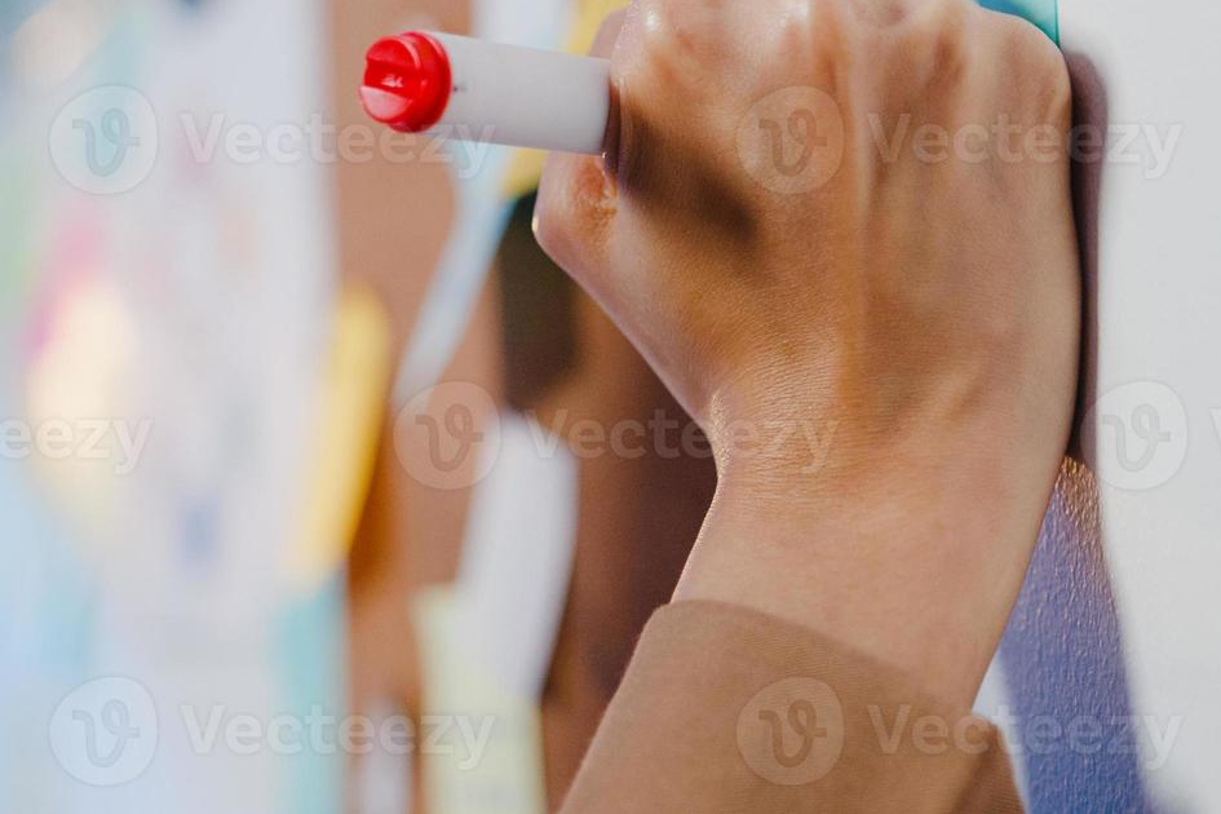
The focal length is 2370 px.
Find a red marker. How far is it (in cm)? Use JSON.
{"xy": [487, 93], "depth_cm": 40.8}
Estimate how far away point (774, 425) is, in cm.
41.6
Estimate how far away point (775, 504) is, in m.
0.409
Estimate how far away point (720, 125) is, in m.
0.419
